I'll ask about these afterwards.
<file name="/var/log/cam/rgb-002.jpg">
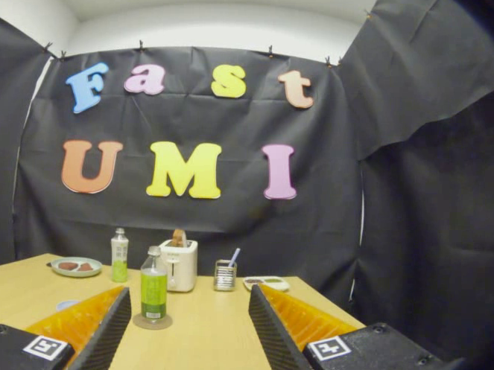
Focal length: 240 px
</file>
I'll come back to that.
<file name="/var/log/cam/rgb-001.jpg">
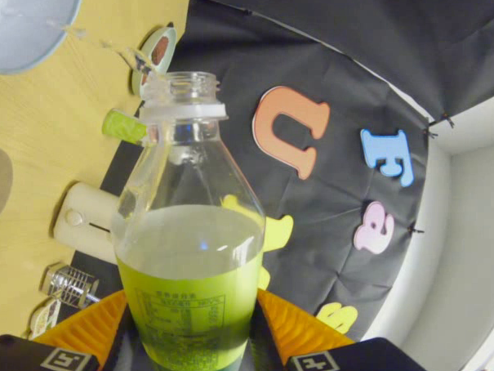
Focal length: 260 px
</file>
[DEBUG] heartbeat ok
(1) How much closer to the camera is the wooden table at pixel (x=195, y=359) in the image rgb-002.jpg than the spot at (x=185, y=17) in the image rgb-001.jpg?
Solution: 36.8 centimeters
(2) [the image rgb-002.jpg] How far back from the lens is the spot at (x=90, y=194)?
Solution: 93.6 centimeters
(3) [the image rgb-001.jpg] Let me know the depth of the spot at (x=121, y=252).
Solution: 8.5 centimeters
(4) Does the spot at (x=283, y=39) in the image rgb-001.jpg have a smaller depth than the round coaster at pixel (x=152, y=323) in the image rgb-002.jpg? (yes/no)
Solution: No
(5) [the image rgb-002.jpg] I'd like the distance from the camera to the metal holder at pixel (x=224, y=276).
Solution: 77.0 centimeters
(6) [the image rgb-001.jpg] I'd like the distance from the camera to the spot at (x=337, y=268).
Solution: 96.7 centimeters
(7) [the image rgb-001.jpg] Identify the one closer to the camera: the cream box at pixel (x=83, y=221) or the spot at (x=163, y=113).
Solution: The spot at (x=163, y=113)
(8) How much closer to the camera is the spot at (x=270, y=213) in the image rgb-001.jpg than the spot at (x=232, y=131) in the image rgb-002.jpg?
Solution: 26.3 centimeters
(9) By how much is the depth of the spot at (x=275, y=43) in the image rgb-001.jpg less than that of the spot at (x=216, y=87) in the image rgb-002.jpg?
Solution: 32.5 centimeters
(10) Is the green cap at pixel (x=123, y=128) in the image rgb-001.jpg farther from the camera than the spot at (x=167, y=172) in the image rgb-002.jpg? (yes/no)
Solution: No
